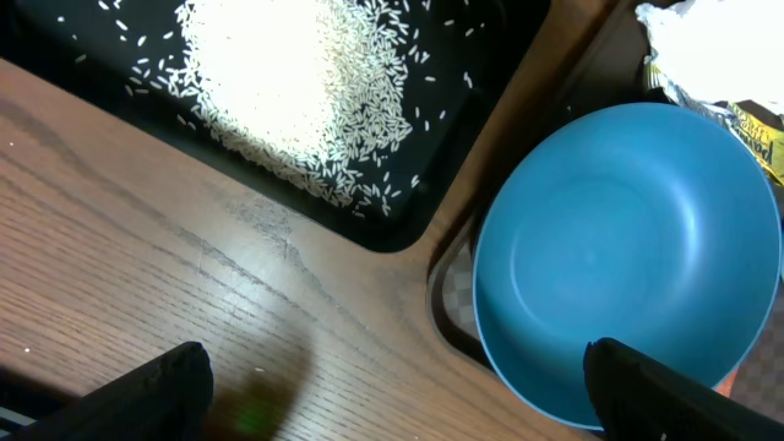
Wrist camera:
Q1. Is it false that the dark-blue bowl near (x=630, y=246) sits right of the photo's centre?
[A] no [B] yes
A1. A

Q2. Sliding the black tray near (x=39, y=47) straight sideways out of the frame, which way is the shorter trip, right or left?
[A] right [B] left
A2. B

